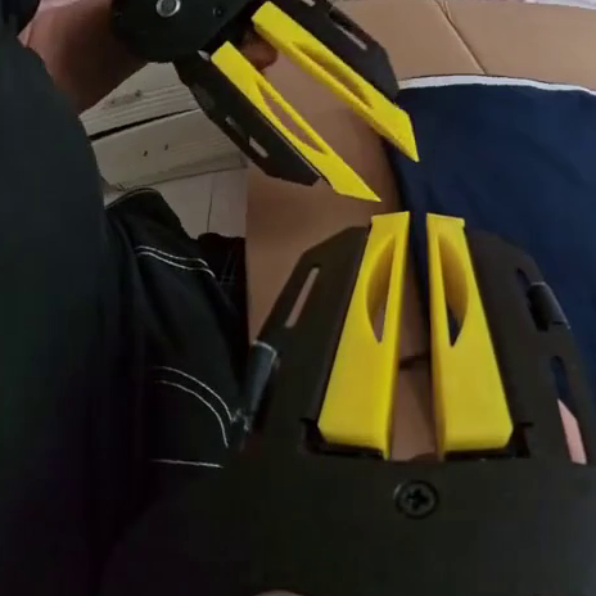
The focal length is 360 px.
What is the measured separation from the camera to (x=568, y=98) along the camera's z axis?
17.31 inches

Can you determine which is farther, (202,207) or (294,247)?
(202,207)

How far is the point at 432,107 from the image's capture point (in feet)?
1.561

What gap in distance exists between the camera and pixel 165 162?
1.834 m

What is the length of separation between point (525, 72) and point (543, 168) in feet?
1.041

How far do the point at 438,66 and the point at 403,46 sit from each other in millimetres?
99

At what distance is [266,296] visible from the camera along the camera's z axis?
1.531ft

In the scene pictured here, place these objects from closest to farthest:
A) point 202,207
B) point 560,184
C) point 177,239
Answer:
point 560,184, point 177,239, point 202,207

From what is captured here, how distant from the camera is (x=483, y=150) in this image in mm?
424

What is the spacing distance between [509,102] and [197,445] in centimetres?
64.0

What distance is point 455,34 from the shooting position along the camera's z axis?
606mm

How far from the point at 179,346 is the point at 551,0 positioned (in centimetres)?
129.7

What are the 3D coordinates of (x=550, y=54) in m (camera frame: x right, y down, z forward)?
(0.529, -0.534, 0.535)

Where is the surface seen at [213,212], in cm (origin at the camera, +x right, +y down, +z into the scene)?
(-43.7, -41.0, 182.1)

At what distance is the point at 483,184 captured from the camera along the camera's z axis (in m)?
0.407

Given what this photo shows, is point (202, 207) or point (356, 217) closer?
point (356, 217)

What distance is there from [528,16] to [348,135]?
0.676 metres

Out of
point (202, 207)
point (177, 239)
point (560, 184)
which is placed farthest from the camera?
point (202, 207)

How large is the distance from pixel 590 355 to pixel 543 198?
0.216 meters

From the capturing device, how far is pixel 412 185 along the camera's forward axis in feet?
1.409

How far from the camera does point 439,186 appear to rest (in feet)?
1.376

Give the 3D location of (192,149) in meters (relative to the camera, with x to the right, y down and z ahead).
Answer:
(-0.578, -0.719, 1.773)
